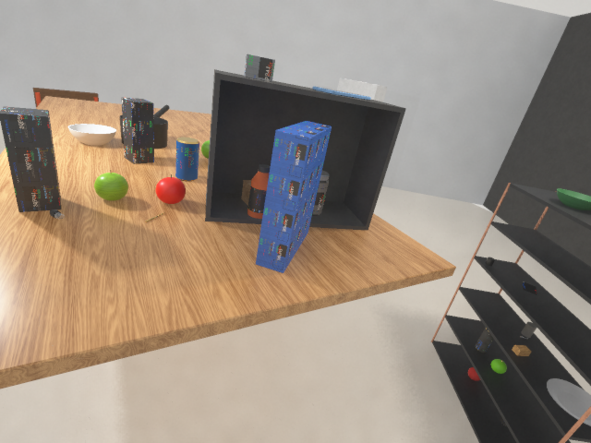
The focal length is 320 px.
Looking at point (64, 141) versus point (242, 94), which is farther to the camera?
point (64, 141)

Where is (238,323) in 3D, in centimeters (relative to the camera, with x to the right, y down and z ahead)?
(-9.1, 16.3, 50.4)

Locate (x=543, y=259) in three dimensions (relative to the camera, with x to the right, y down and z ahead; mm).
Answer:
(969, 150, 1234)

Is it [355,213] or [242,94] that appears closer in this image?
[242,94]

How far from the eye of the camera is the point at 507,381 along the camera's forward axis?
4.707ft

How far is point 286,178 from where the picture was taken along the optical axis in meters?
0.549

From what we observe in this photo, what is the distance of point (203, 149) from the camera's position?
1190mm

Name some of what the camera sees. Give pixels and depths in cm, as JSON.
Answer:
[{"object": "bottle", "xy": [259, 192], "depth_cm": 77.4}, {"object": "box", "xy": [259, 67], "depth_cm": 69.0}]

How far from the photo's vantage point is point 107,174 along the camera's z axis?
0.743m

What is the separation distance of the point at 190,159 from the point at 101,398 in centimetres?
104.7

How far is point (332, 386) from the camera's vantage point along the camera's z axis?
4.908ft

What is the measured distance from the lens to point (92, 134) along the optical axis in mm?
1075

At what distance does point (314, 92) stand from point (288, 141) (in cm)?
22.5

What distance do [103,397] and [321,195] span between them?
47.54 inches

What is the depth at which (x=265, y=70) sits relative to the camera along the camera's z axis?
2.280 ft

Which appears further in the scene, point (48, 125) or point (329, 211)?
point (329, 211)

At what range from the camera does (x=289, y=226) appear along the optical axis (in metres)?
0.582

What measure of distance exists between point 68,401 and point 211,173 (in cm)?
117.2
